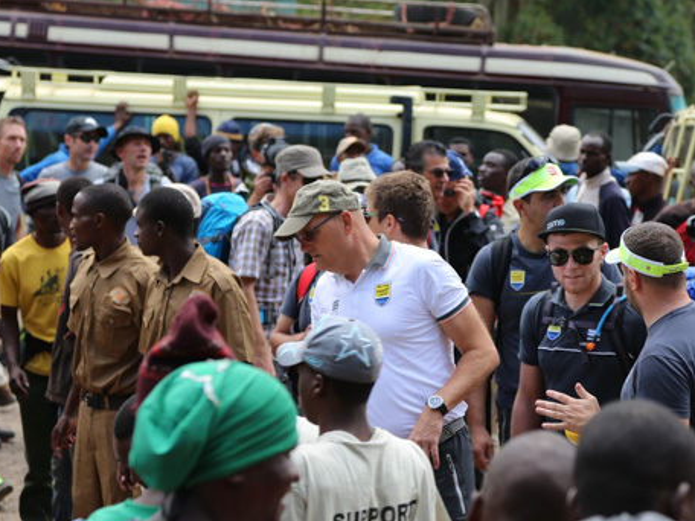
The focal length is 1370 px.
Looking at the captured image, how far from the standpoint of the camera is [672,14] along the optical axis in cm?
2768

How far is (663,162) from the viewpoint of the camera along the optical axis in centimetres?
1019

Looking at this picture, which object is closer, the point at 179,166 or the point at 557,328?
the point at 557,328

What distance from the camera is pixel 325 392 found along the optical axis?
3800 millimetres

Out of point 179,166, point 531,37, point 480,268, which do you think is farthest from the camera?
point 531,37

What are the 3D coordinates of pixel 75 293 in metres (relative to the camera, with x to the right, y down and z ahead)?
(-1.20, 0.14, 6.13)

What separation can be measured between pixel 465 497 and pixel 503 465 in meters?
2.62

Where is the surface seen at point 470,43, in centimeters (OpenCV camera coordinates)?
(146, -258, 1620)

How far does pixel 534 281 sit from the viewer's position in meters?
6.44

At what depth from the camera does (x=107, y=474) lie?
5.83 metres

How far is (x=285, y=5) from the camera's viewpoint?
16626 mm

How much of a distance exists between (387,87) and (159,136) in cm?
407

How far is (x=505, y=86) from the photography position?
52.7ft

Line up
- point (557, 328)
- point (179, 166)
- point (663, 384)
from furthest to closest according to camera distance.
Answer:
point (179, 166), point (557, 328), point (663, 384)

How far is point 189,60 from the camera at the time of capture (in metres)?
15.8

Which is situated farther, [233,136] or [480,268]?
[233,136]

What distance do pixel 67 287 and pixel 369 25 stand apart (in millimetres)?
10494

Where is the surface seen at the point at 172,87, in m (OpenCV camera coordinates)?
(-1.62, -1.61, 12.81)

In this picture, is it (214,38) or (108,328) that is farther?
(214,38)

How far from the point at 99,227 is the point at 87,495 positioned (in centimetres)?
115

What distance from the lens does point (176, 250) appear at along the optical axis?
5790mm

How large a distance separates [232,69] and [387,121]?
147 inches

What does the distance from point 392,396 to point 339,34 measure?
11569 millimetres
